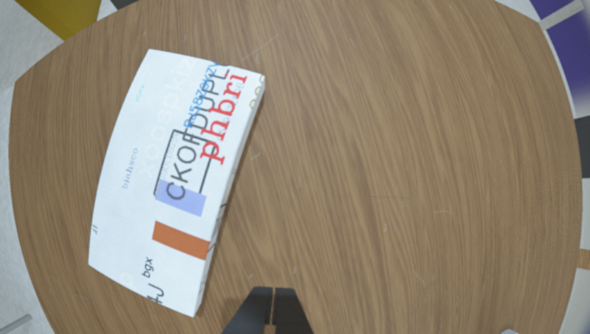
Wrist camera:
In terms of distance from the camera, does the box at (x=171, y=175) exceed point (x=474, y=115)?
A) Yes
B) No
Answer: B
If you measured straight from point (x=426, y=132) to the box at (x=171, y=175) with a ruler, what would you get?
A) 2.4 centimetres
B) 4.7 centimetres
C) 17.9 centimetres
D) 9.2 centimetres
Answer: C
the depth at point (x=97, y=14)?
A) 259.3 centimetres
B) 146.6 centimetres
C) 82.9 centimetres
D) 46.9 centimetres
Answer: C
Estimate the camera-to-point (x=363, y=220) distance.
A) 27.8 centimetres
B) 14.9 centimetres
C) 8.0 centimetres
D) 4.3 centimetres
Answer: B
